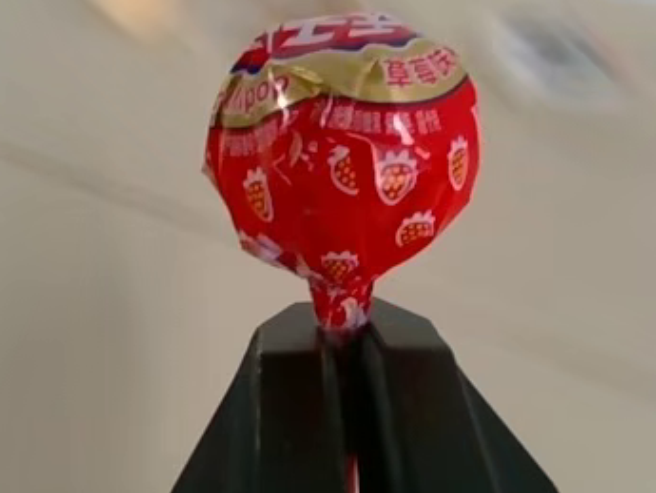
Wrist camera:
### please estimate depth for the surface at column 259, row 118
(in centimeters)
8 cm

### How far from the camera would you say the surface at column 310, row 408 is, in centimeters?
7 cm

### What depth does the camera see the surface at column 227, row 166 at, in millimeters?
88 mm

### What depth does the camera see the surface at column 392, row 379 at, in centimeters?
7 cm

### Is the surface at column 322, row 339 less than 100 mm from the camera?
yes

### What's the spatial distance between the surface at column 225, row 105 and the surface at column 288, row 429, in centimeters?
4 cm

